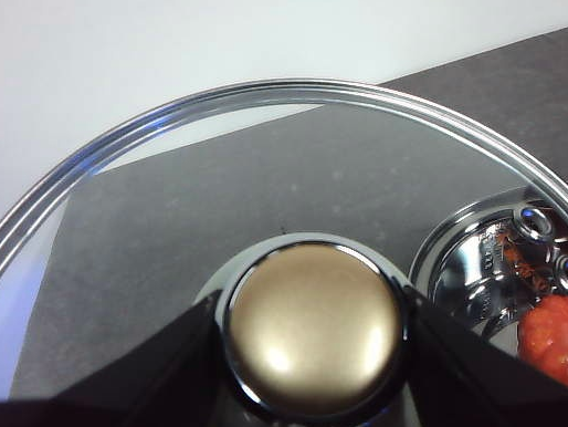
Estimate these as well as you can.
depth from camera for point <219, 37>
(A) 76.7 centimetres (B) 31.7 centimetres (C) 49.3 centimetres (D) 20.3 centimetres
(A)
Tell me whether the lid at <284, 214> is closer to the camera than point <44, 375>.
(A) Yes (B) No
(B)
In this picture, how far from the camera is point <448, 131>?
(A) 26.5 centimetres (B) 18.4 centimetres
(B)
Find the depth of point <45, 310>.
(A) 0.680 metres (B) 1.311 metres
(A)
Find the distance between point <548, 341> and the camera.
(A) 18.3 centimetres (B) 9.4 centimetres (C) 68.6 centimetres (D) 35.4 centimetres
(D)
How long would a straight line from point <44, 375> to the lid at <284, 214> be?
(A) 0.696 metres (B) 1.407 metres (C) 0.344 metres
(C)
